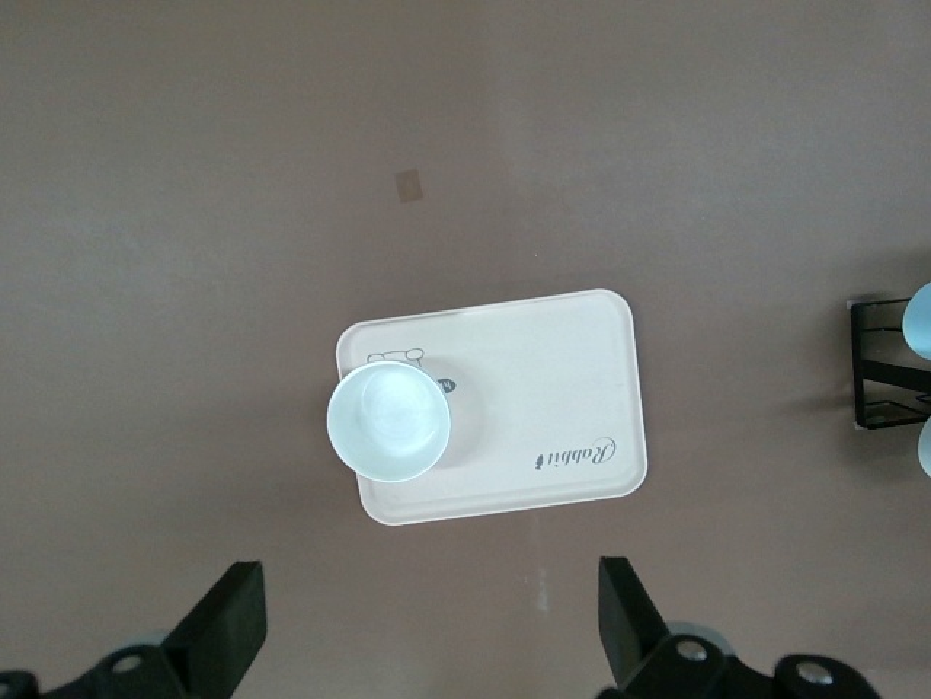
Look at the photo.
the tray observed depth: 58.6cm.
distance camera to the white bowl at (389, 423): 58.2cm.
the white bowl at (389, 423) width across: 11.9cm.
